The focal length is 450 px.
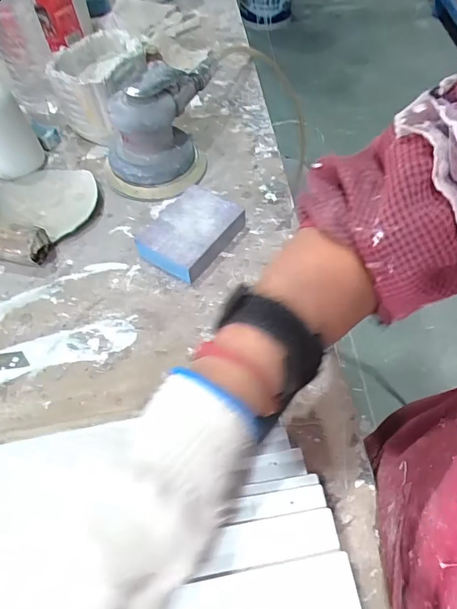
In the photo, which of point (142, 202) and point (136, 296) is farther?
point (142, 202)

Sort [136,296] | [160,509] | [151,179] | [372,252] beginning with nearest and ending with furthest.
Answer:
[160,509]
[372,252]
[136,296]
[151,179]

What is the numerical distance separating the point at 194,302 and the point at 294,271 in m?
0.21

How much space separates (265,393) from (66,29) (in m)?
0.70

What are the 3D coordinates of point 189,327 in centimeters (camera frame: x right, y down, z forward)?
(-3.7, 2.3, 43.3)

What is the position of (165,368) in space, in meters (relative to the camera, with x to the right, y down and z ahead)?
(-0.056, 0.058, 0.408)

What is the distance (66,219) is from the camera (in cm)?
51.6

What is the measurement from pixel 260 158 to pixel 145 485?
18.02 inches

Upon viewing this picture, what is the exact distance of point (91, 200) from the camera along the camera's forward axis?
1.709ft

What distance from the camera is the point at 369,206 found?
23.9 cm

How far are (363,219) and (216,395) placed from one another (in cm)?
11.7

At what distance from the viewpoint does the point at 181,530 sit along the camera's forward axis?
187 mm

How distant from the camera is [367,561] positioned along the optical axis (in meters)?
0.31

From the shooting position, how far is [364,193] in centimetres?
24.1

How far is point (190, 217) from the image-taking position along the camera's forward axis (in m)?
0.48

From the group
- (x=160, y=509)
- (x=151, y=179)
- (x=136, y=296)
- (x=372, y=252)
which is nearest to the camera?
(x=160, y=509)

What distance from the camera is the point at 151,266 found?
478mm

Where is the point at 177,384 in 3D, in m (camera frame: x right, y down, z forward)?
(-0.026, 0.041, 0.230)

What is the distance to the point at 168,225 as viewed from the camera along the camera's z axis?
47.5 cm

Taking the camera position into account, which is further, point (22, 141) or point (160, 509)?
point (22, 141)

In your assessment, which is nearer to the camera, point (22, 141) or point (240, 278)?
point (240, 278)

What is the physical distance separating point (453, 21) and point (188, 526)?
2779 mm

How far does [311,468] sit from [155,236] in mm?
269
